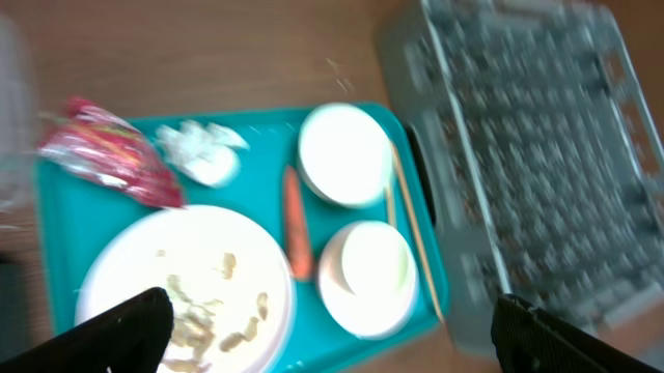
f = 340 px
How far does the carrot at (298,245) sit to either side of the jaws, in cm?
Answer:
3.7 cm to the left.
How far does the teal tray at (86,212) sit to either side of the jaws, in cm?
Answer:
23.0 cm to the left.
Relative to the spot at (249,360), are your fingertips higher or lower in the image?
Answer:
Higher.
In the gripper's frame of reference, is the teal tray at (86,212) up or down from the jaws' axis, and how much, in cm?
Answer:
8.6 cm down.
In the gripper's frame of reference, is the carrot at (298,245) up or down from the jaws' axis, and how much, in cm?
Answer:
14.3 cm down.
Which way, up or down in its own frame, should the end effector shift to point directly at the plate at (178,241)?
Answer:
Down.
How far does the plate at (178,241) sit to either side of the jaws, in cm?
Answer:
15.1 cm to the left.
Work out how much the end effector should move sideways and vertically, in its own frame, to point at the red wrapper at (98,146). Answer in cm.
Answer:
21.5 cm to the left; 2.8 cm down.
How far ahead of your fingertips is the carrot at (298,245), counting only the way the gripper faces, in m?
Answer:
0.228 m.
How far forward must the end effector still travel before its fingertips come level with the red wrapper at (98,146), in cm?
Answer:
21.9 cm.
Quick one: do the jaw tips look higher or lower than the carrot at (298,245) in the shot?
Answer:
Lower.
